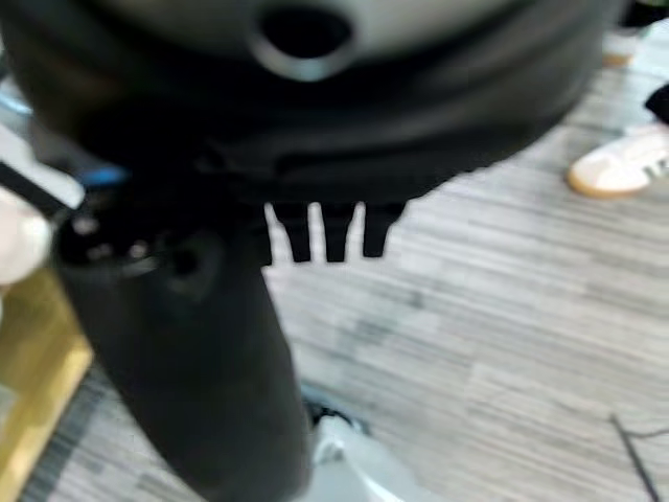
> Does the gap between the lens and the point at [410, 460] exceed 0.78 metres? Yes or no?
No
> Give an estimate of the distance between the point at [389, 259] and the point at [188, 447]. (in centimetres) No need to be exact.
57
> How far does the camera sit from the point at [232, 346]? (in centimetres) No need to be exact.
6
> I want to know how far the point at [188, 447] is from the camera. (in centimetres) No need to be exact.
6
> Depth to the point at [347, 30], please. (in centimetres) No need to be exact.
4
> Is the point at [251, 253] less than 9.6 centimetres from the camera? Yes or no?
Yes
